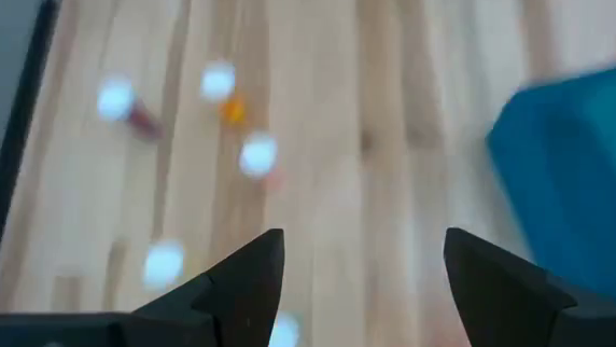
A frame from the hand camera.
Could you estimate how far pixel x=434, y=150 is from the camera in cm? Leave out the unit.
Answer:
32.8
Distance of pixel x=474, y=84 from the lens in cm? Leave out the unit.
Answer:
34.6
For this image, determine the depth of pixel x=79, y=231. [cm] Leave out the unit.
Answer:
30.9
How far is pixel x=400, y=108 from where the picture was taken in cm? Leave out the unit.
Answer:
34.0
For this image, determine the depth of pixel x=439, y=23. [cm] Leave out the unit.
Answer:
36.6
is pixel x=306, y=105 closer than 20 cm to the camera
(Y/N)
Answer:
N
